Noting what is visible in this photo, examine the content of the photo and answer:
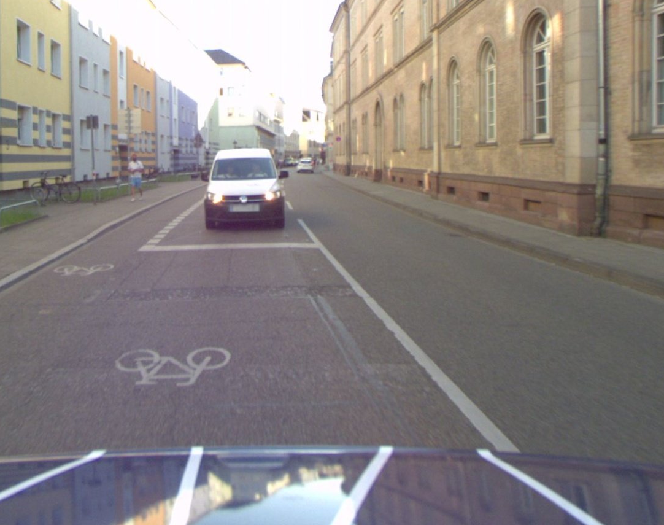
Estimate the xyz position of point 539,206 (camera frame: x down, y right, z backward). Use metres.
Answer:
(-1.30, 4.20, -13.27)

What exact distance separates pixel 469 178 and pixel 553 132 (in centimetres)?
506

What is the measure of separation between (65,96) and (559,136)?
56.9 ft

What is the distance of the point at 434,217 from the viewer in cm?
1580

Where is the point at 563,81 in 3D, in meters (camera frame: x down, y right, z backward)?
(-3.55, 4.31, -11.74)

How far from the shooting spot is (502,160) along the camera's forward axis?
48.9ft

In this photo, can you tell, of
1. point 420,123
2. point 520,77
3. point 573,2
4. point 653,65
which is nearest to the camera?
point 653,65

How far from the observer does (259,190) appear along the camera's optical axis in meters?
12.2

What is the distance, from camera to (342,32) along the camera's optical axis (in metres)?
47.7

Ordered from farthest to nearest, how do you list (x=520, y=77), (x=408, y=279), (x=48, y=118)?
(x=48, y=118) > (x=520, y=77) > (x=408, y=279)

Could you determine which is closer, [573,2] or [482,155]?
[573,2]

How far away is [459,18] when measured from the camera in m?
17.2

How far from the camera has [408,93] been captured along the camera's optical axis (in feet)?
84.3

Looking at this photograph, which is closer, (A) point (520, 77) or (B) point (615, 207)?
(B) point (615, 207)

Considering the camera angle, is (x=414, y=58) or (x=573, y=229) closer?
(x=573, y=229)

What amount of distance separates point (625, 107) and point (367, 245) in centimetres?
487

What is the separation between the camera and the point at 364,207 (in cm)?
1928

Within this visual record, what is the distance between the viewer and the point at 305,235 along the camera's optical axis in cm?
1201

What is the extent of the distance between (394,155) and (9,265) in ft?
76.4

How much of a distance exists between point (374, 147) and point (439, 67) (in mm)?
15643

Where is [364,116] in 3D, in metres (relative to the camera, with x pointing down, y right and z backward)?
(-10.09, 2.05, -39.32)

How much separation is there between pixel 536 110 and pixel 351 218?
5.06 m

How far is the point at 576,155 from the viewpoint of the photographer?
1136cm
